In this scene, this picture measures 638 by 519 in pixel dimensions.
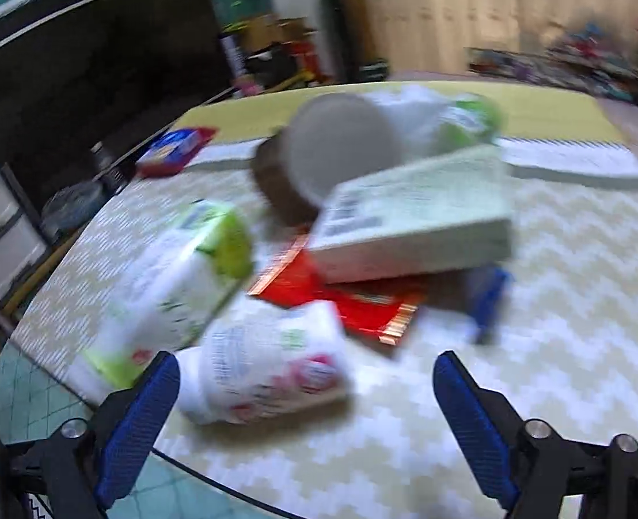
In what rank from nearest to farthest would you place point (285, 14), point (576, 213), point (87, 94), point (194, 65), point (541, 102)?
point (576, 213) → point (541, 102) → point (87, 94) → point (194, 65) → point (285, 14)

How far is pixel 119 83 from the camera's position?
1372mm

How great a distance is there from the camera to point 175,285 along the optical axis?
0.623 ft

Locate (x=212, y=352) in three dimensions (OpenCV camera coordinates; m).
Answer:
(-0.048, 0.042, 0.152)

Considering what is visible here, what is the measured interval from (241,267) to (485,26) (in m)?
2.83

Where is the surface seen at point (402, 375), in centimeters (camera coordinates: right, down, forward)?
(4.3, 5.9, 17.1)

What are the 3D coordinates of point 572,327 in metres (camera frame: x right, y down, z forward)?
(0.144, 0.038, 0.161)

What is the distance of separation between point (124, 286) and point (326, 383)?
5.37 inches

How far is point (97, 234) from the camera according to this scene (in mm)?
348

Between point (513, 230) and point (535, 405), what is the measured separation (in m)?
0.09

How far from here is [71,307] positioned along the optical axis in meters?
0.27

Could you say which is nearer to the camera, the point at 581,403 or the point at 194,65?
the point at 581,403

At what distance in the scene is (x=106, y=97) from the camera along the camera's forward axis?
1.34m

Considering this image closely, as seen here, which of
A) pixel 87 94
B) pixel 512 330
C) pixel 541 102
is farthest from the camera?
pixel 87 94

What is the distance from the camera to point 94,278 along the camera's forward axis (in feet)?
0.96

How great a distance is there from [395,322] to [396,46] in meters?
2.88

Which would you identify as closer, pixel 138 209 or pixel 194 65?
pixel 138 209

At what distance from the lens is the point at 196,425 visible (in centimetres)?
17.2

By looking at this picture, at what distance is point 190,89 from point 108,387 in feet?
6.44

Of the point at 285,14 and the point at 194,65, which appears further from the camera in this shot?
the point at 285,14

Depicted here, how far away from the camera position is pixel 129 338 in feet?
0.58

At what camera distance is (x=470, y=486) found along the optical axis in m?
0.12

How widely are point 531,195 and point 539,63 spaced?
2377 millimetres
